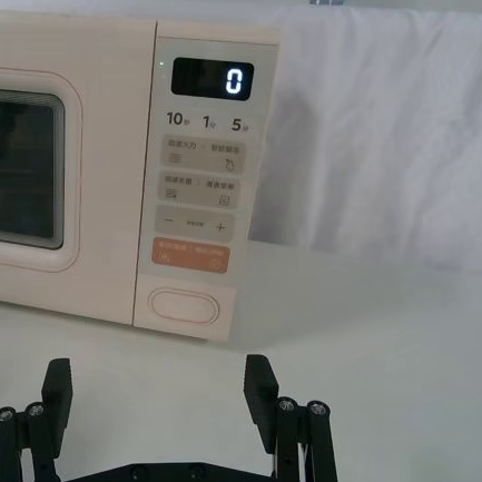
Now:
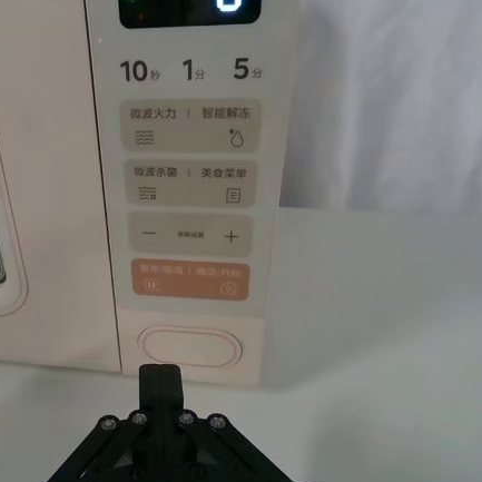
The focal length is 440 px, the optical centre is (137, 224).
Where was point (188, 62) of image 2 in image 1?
[206, 117]
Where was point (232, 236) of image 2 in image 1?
[221, 227]
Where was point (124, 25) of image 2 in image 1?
[172, 92]
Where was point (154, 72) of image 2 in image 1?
[186, 120]
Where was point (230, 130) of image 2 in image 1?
[227, 159]
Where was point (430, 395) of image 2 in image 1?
[346, 365]
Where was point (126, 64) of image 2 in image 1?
[170, 113]
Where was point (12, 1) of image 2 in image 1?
[110, 70]
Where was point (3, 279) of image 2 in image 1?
[61, 246]
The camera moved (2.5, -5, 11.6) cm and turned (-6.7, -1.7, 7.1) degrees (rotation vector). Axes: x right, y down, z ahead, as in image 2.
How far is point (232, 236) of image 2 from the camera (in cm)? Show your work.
Match in image 1: (221, 227)
Lens distortion: small
Corrected for the turn = (221, 227) rotated by (6.7, 1.7, -7.1) degrees = (232, 164)
Shift in y = 164 − 236 = -72 px
Pixels from centre = 164 − 224 = -60 px
Depth = (focal length × move down − pixels from centre × move ahead) / shift = (440 × (-5) − (-60) × 11.6) / (-72) = (-2200 − (-696)) / (-72) = -1504 / (-72) = 20.9 cm
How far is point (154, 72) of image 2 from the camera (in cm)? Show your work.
Match in image 1: (186, 120)
Lens distortion: small
Corrected for the turn = (186, 120) rotated by (6.7, 1.7, -7.1) degrees = (184, 57)
Shift in x = 184 − 154 = 30 px
Pixels from centre = 184 − 137 = 47 px
Depth = (focal length × move right − pixels from centre × move ahead) / shift = (440 × 2.5 − 47 × 11.6) / 30 = (1100 − 545.2) / 30 = 554.8 / 30 = 18.5 cm
